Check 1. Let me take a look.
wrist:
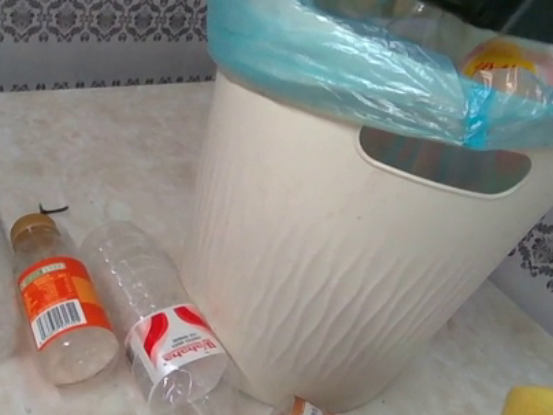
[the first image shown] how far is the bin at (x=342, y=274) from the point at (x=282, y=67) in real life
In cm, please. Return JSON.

{"value_cm": 12.8}

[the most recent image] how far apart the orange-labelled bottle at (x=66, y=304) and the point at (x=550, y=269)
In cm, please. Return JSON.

{"value_cm": 51.9}

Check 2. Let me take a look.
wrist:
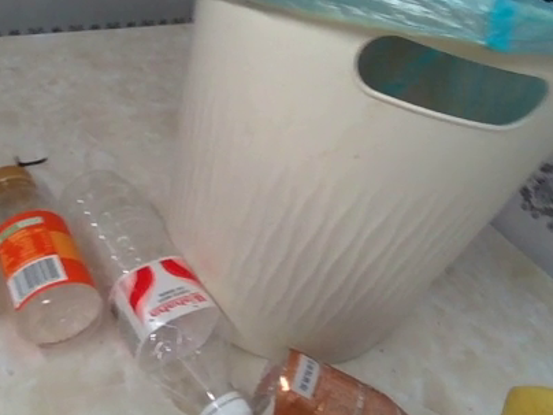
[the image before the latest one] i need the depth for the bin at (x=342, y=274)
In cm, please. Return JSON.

{"value_cm": 33.0}

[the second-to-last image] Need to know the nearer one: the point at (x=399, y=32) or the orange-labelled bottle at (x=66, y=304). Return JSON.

{"value": "orange-labelled bottle at (x=66, y=304)"}

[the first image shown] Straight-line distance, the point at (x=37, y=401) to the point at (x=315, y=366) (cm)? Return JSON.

{"value_cm": 20.2}

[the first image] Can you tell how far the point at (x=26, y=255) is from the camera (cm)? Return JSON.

{"value_cm": 41.5}

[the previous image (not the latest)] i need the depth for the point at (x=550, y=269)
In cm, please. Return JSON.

{"value_cm": 62.2}

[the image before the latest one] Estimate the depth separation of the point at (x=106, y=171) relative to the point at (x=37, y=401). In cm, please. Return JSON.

{"value_cm": 22.6}

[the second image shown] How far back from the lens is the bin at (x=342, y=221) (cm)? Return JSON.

{"value_cm": 30.6}

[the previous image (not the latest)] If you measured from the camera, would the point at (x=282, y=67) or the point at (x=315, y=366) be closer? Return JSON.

{"value": "point at (x=282, y=67)"}

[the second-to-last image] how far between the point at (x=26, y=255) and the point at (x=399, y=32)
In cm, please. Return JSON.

{"value_cm": 36.2}

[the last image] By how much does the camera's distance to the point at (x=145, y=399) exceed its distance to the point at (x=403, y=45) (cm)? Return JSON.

{"value_cm": 11.8}

